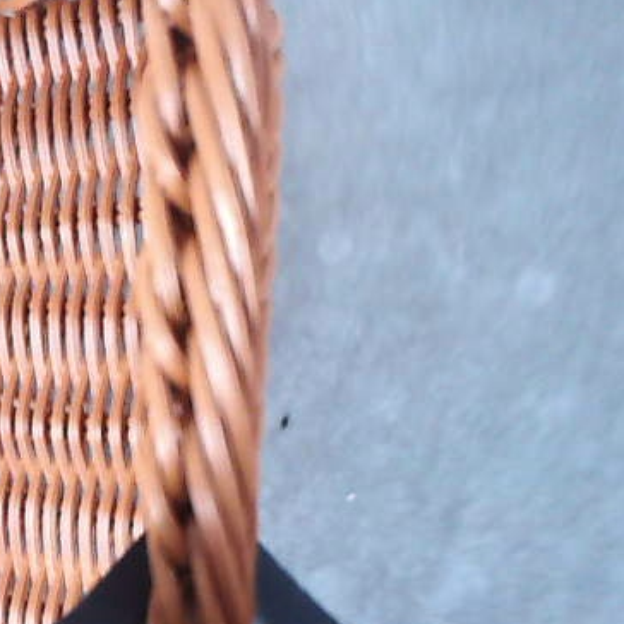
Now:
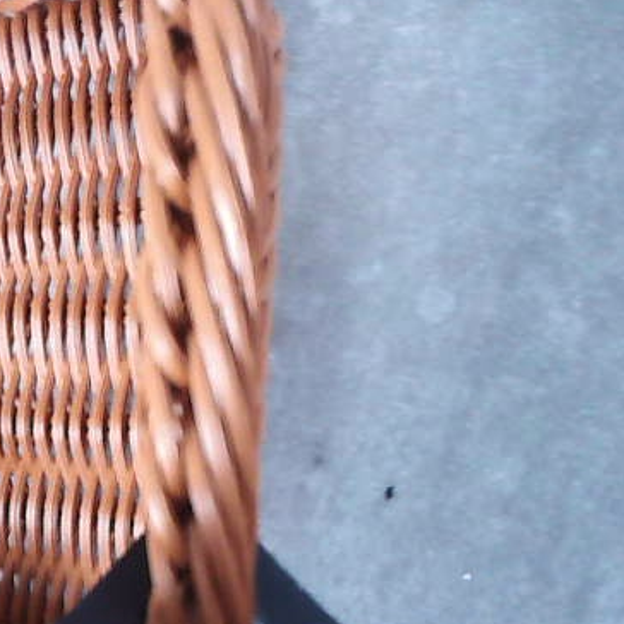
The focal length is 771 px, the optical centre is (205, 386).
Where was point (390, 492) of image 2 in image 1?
[285, 421]
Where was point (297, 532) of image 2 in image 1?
hidden
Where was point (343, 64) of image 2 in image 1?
hidden
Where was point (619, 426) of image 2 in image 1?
[490, 361]
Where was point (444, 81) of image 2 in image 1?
[352, 37]
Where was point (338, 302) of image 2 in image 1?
hidden
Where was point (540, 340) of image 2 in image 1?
[426, 282]
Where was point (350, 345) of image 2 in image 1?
hidden
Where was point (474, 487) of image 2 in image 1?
[361, 416]
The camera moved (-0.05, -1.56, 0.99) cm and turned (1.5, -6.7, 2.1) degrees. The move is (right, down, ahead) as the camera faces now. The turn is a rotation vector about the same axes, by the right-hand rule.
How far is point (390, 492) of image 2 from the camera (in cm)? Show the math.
Same point in image 1: (285, 421)
Lens distortion: small
Corrected for the turn = (285, 421) rotated by (-1.5, 6.7, -2.1) degrees = (379, 437)
Disparity in y = 437 - 492 = -55 px
Pixels from centre = 437 - 386 = 51 px
Depth = (focal length * move down - pixels from centre * move ahead) / disparity = (771 * (-1.56) - 51 * 0.99) / (-55) = (-1202.76 - 50.49) / (-55) = -1253.25 / (-55) = 22.8 cm
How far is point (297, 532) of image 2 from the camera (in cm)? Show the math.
Same point in image 1: hidden, so can't triangulate
Depth by eye ~ 24.3 cm
